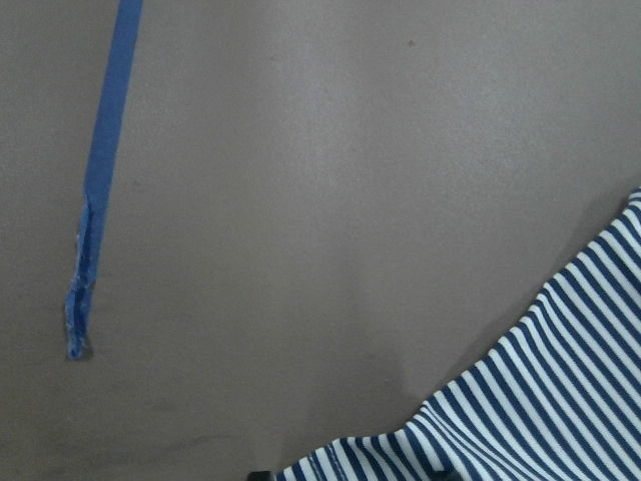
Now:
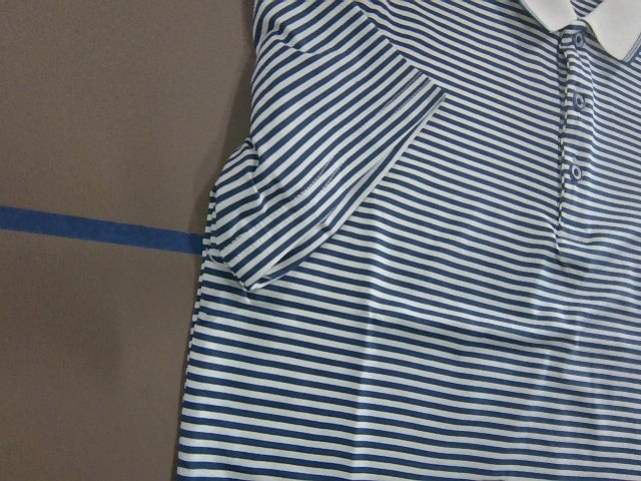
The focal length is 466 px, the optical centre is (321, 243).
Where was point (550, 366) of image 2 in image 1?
out of view
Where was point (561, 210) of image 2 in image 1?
out of view
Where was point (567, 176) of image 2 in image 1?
out of view
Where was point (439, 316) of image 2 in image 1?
out of view
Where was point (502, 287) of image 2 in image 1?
out of view
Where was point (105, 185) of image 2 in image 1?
out of view
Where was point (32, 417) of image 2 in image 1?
out of view
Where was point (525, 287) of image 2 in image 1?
out of view
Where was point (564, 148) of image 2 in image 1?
out of view
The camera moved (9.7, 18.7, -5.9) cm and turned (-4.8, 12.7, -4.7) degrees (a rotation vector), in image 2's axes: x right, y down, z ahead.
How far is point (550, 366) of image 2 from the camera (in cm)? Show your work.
Same point in image 1: out of view, so can't triangulate
Estimated depth ≈ 28.7 cm
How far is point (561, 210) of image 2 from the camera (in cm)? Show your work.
Same point in image 1: out of view, so can't triangulate
Estimated depth ≈ 30.5 cm
